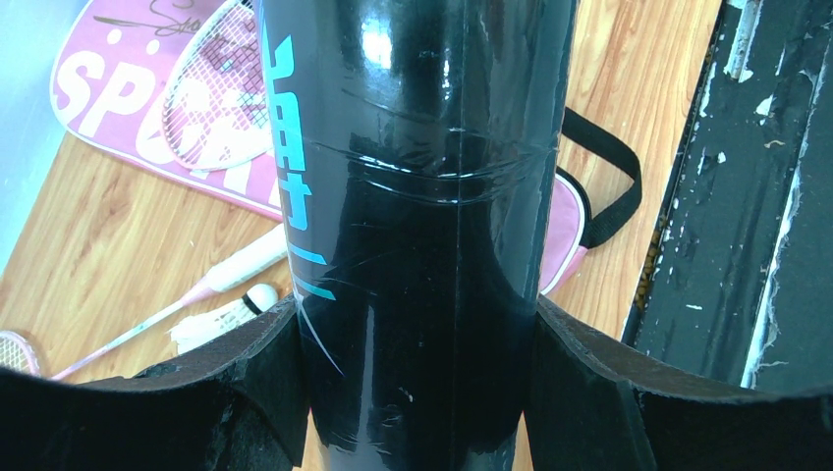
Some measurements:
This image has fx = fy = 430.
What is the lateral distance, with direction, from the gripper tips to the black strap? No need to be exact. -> right by 12 cm
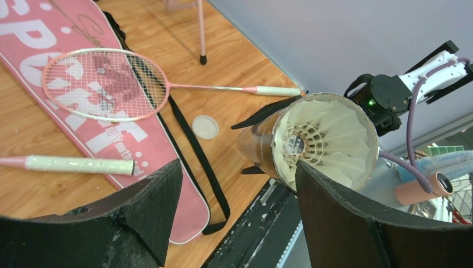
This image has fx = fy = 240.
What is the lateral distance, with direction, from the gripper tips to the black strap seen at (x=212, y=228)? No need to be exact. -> left by 5 cm
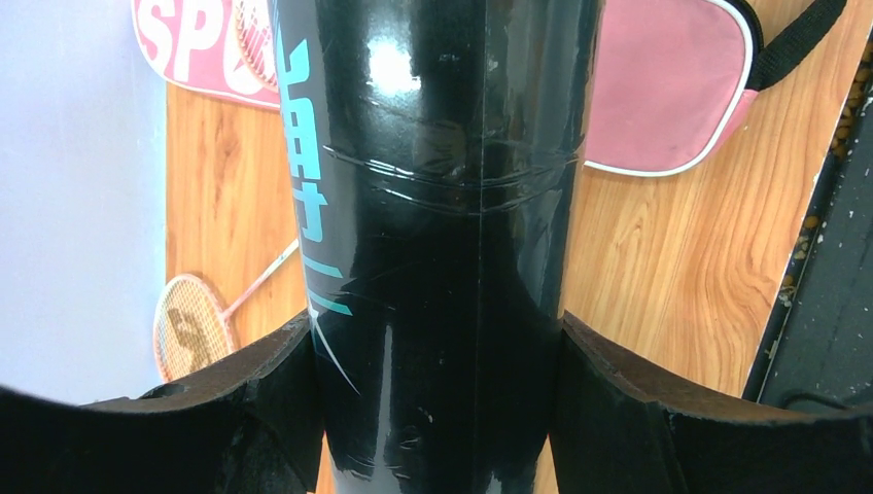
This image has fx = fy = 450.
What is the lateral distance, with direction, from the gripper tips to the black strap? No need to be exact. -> right by 17 cm
